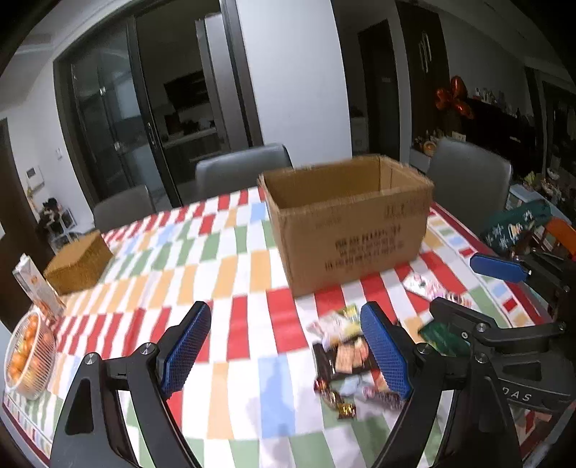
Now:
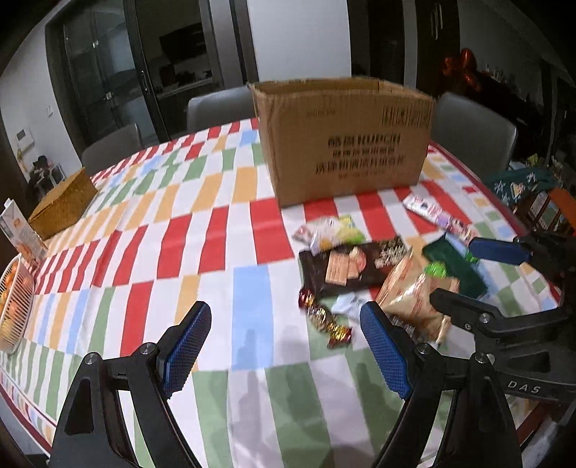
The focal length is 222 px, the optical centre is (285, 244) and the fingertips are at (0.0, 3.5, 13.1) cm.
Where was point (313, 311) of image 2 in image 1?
[325, 393]
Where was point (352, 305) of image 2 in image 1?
[357, 388]
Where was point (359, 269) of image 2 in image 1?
[363, 358]
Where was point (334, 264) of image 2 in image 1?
[342, 355]
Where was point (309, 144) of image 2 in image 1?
[319, 249]
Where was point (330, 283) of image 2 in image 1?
[339, 372]
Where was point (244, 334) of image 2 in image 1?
[270, 412]
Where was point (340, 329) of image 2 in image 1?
[347, 406]
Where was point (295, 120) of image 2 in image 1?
[306, 232]
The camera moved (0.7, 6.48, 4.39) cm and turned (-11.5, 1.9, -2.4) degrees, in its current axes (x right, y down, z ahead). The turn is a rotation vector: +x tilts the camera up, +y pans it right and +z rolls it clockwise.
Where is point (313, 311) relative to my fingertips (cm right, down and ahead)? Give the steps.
Same point in image 1: (325, 393)
Lens distortion: too large to triangulate
Estimated depth ≈ 18.4 cm
Right of the camera ≈ 2.4 cm
Down from the camera ≈ 5.7 cm
Offset = (right, down, depth) - fingertips = (2.4, 5.7, 18.4) - (0.0, 3.5, 13.1) = (2.4, 2.2, 5.3) cm
Would the fingertips close on that exact spot? no
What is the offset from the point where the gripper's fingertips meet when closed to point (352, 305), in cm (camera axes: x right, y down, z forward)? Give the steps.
Same point in image 1: (357, 388)
Lens distortion: too large to triangulate
Estimated depth ≈ 18.2 cm
Right of the camera ≈ 5.8 cm
Down from the camera ≈ 5.2 cm
Offset = (right, down, depth) - fingertips = (5.8, 5.2, 18.2) - (0.0, 3.5, 13.1) = (5.8, 1.7, 5.1) cm
Would the fingertips close on that exact spot? no
